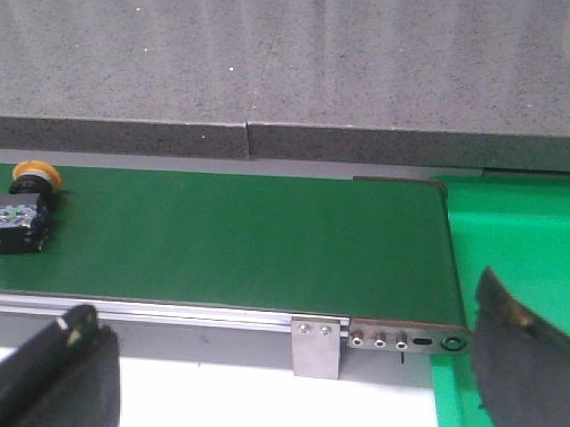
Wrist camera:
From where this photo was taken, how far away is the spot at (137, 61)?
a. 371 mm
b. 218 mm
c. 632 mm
c.
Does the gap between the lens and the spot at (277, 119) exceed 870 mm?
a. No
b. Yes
a.
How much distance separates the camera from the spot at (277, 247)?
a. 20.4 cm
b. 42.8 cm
b.
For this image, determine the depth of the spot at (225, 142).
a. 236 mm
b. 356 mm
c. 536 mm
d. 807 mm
c.
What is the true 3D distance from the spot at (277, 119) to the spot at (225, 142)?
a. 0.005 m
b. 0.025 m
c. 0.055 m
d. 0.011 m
c.
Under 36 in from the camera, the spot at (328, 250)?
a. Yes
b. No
a.
